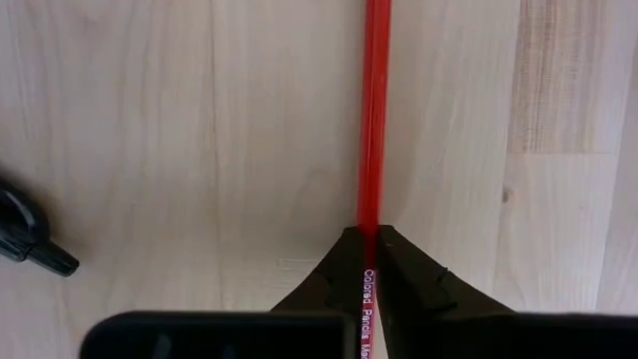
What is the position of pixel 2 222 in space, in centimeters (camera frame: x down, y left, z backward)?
(1.1, 8.0, -8.8)

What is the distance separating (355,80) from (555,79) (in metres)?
0.066

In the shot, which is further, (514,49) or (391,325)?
(514,49)

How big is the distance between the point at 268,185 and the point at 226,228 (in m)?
0.018

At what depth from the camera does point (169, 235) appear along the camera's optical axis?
97 millimetres

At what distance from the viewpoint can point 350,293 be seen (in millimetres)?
63

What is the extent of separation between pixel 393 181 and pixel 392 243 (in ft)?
0.078

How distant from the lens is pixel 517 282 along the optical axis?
119 mm

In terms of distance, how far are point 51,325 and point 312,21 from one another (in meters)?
0.112

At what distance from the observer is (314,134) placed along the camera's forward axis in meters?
0.098

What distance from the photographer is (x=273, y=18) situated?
0.091 m

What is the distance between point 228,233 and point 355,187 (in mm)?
40

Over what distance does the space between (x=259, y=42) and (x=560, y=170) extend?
106 millimetres

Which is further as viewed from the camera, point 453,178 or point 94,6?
point 453,178

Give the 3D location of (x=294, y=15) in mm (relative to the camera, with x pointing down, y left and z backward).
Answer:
(-44, 7, -92)

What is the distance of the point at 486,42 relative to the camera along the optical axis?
10.1 centimetres

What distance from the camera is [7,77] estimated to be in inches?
3.34

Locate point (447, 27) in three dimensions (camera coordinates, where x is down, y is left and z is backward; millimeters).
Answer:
(-44, -38, -99)

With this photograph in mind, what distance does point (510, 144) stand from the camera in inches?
4.28

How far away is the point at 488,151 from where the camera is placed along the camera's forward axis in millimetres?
108
